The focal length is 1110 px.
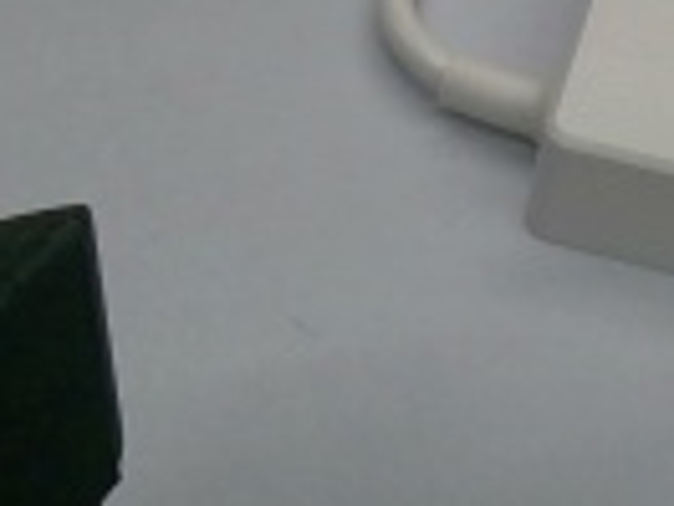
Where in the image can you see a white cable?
(400, 2)

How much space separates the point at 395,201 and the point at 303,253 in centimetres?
1.9

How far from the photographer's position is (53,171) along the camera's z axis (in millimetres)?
203

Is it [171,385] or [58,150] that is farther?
[58,150]

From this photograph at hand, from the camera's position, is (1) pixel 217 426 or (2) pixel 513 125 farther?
(2) pixel 513 125

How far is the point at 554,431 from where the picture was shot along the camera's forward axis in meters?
0.167

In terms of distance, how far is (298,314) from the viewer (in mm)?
183

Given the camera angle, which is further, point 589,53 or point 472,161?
point 472,161

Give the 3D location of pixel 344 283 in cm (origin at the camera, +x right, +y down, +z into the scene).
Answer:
(0.2, 0.5, 18.6)

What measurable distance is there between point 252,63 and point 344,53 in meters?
0.017

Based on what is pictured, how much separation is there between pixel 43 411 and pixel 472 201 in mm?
118

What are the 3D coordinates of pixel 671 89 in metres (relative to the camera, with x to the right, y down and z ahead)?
(0.055, -0.027, 0.175)

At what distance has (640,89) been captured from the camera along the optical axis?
17.5 cm

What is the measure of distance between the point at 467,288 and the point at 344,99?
0.048 meters

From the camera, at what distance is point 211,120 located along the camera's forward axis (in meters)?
0.209

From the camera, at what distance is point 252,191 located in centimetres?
19.9

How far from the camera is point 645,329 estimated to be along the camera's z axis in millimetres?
177

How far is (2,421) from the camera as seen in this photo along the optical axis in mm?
83
